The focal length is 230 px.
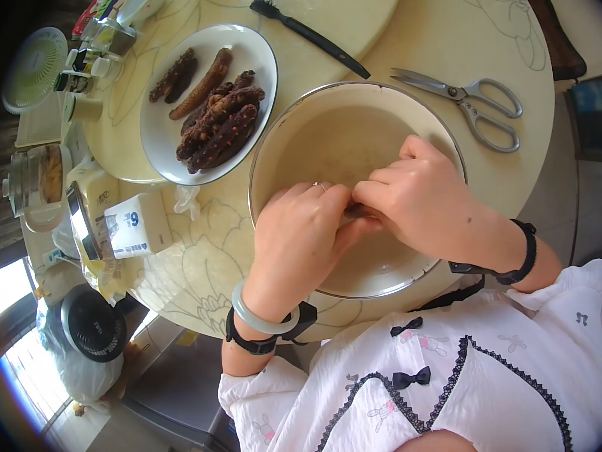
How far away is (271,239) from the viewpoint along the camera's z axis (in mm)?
190

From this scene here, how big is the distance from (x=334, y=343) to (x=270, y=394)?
0.114m

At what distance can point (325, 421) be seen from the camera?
0.560ft

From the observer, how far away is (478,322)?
0.179 metres

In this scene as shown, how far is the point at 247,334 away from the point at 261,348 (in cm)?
2.5

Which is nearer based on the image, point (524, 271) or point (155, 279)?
point (524, 271)

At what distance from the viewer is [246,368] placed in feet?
0.876

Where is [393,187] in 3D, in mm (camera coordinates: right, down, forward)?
(70, -30, 164)

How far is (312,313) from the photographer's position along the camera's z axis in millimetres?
263

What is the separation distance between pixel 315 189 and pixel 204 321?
1.086 feet

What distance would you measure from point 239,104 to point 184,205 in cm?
17.0

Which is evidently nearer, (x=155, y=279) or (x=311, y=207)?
(x=311, y=207)

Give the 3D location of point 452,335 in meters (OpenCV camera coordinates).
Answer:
(0.153, 0.115, 0.181)

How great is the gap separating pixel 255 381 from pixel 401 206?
0.859 feet

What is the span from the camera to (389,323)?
0.258m

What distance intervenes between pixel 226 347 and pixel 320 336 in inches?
5.93

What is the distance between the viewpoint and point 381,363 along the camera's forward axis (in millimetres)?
200

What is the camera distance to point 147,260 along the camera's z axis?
1.223 ft

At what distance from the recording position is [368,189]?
184mm

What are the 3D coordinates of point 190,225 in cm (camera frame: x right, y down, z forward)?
(-17.3, -0.1, 33.2)
